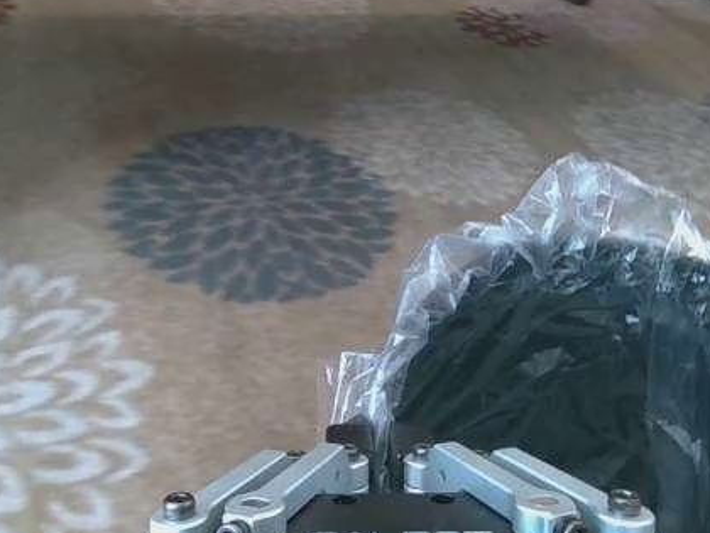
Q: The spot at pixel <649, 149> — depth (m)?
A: 1.173 metres
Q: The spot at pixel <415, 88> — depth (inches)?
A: 47.0 inches
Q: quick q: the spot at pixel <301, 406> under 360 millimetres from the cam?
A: no
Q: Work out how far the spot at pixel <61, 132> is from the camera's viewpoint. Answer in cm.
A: 91.5 centimetres
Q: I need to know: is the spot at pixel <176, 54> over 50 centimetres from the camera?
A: yes
